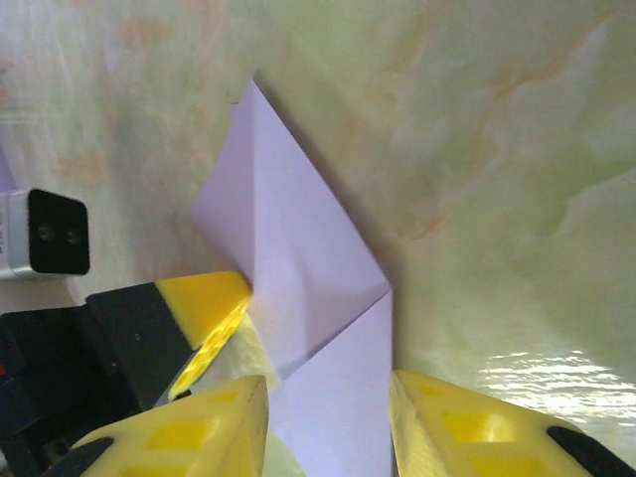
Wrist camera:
Compute the lateral displacement of the sheet located at x=287, y=258 from the center of the fingertips. (Unit: centimeters) Answer in JSON. Use signs: + is right. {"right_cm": -1.6}
Along the approach direction, how far must the gripper still advance to reach the sheet located at x=287, y=258? (Unit: centimeters) Answer in JSON. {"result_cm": 7.9}
